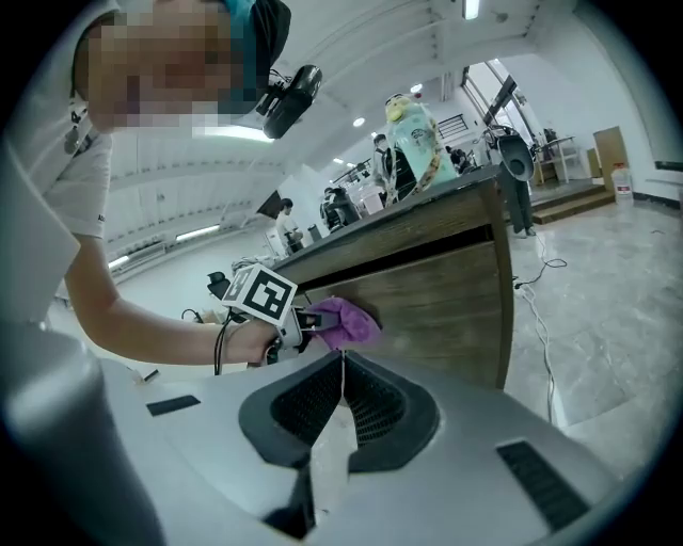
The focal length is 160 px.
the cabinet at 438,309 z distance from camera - 0.230 m
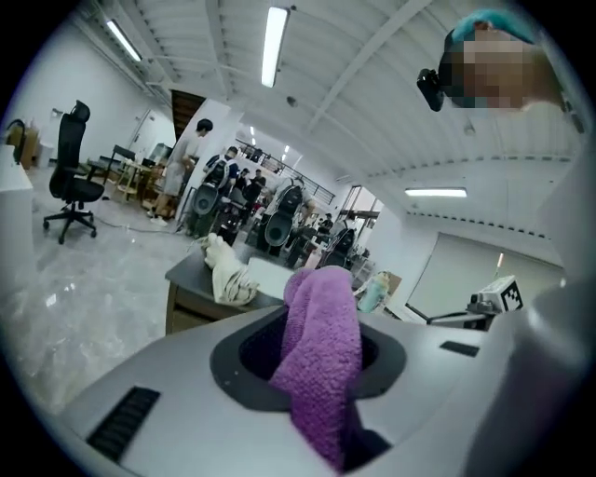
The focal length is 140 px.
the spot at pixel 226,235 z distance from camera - 0.571 m
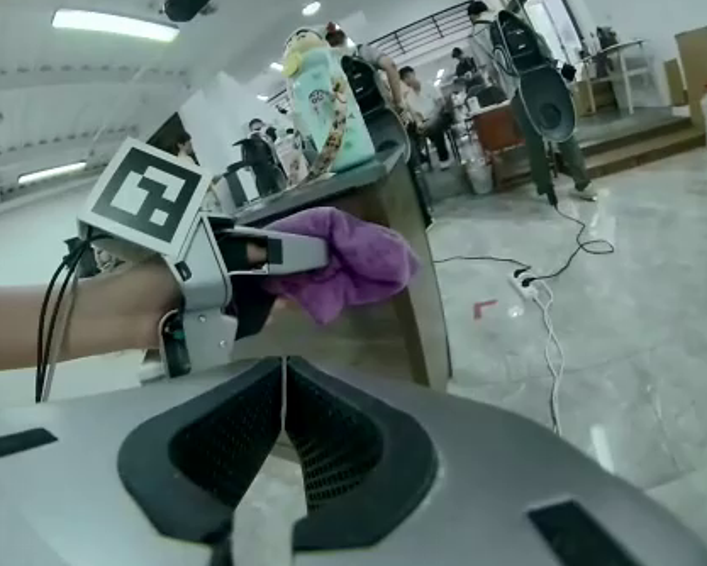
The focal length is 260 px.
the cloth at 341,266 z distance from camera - 0.242 m
